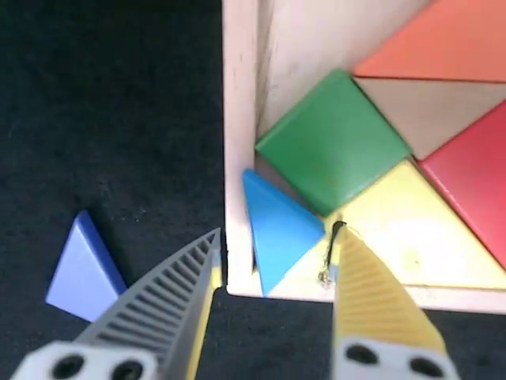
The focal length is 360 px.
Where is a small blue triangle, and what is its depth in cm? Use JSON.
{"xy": [273, 218], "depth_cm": 12.0}
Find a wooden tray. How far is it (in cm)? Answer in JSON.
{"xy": [237, 119], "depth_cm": 11.7}
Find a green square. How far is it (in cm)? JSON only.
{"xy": [331, 150], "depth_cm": 11.6}
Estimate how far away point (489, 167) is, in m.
0.12
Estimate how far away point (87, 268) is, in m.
0.14
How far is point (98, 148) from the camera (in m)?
0.13
